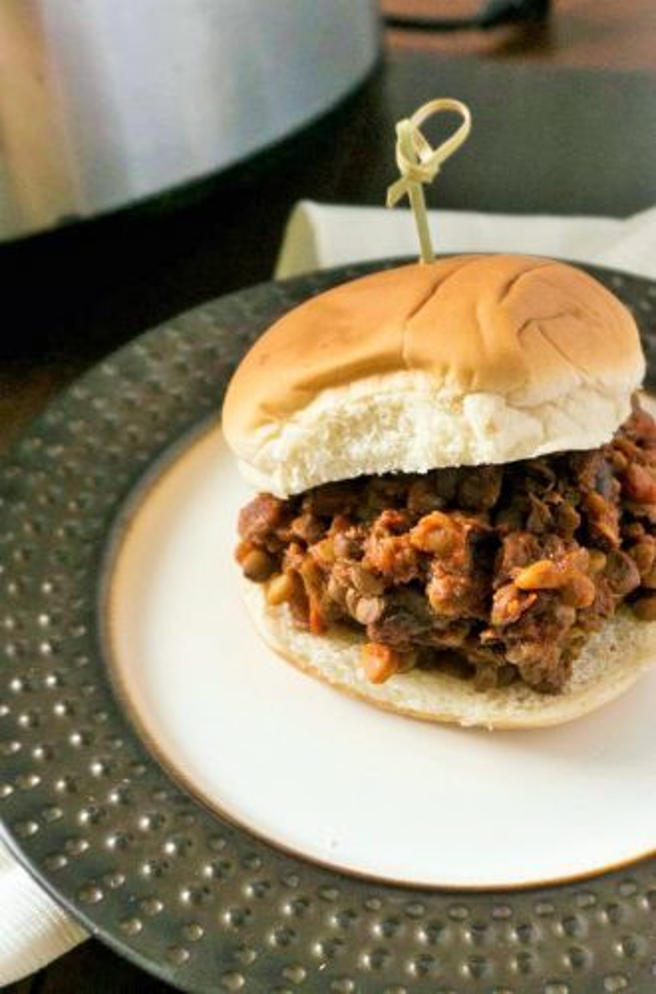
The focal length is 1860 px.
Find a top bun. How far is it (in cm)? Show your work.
Location: (434, 374)
Edges: (223, 414), (637, 334)
Apparent size = √((637 - 223)² + (414 - 334)²) = 422 px
Physical size ≈ 10.0 cm
Distance from the camera = focal length × physical size / apparent size = 1860 × 10.0 / 422 = 44.1 cm
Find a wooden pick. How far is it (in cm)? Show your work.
Location: (424, 162)
Edges: (422, 261), (436, 100)
Apparent size = √((436 - 422)² + (261 - 100)²) = 162 px
Physical size ≈ 3.8 cm
Distance from the camera = focal length × physical size / apparent size = 1860 × 3.8 / 162 = 43.6 cm
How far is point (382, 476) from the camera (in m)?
0.45
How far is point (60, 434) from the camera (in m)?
0.53
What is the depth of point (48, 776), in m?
0.43
